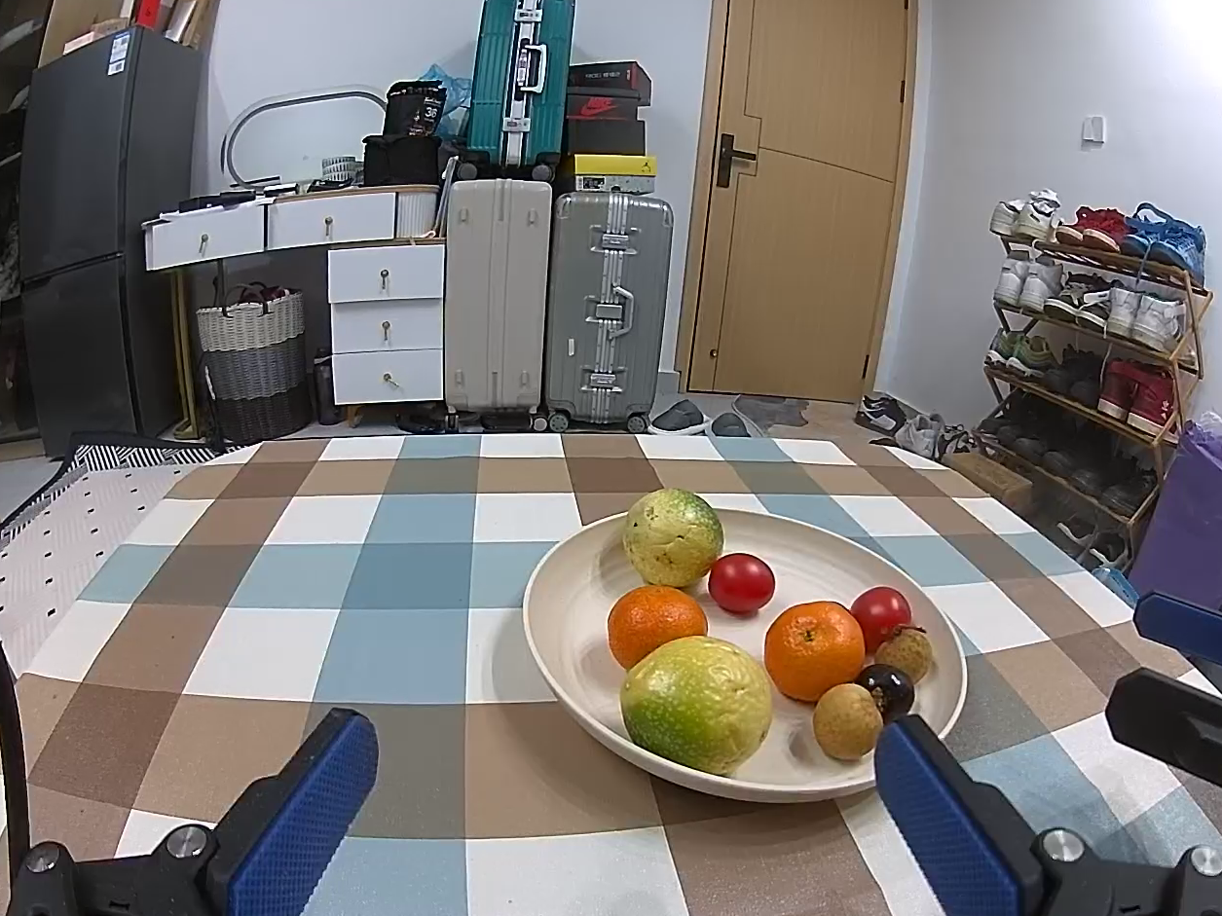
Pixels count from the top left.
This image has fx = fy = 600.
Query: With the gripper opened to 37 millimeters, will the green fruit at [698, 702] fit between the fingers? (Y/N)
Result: N
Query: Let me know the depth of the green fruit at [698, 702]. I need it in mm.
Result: 178
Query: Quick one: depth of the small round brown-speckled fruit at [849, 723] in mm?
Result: 199
